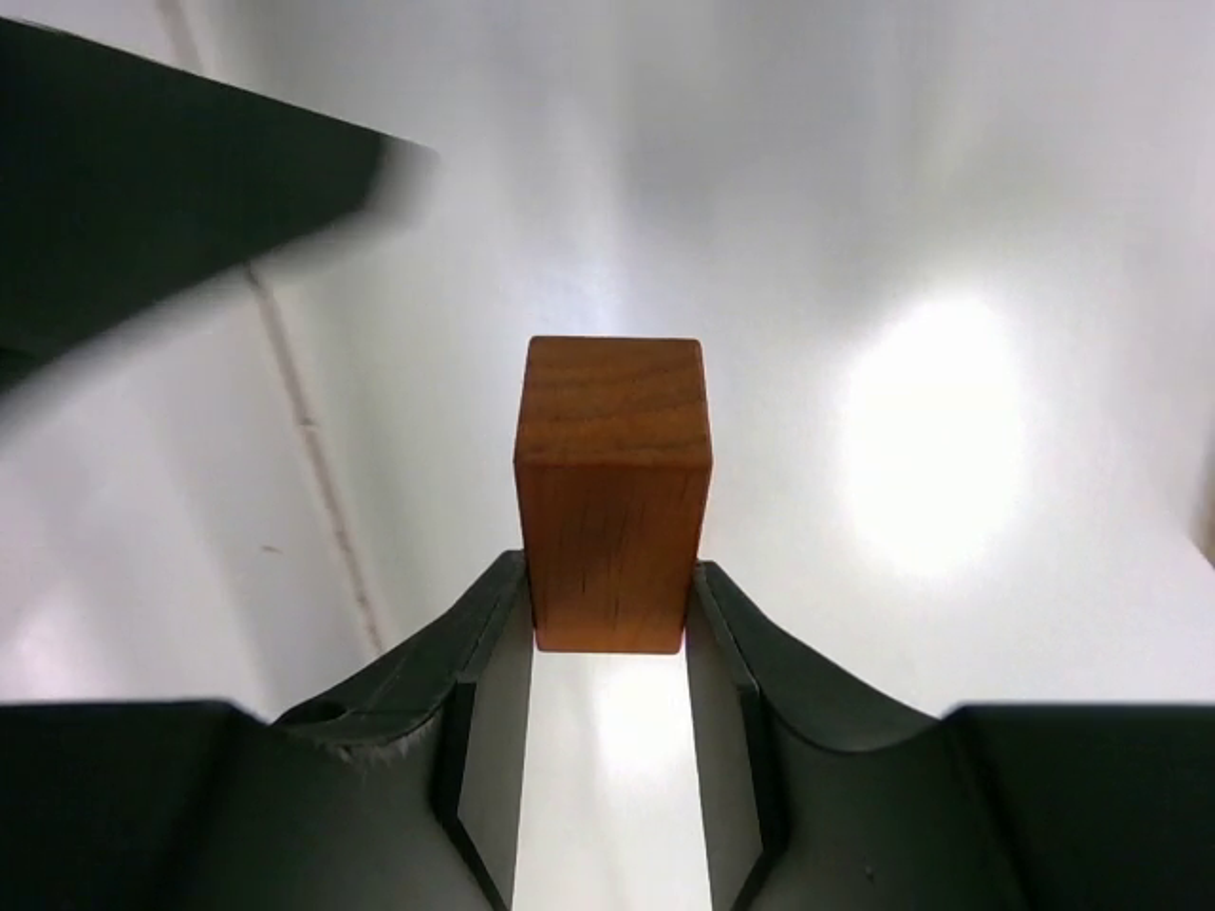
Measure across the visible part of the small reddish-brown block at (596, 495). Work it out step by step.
True size ≈ 2.9 cm
Endpoints: (519, 495), (707, 495)
Size in the image = 707 − 519 = 188 px
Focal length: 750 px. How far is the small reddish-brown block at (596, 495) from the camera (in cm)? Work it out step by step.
Distance = focal length × true size ÷ size in the image = 750 × 2.9 ÷ 188 = 11.6 cm
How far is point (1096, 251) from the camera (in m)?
0.214
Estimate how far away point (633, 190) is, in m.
0.247
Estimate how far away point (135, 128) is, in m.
0.117
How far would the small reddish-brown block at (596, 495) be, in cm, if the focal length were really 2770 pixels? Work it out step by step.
Distance = focal length × true size ÷ size in the image = 2770 × 2.9 ÷ 188 = 42.7 cm
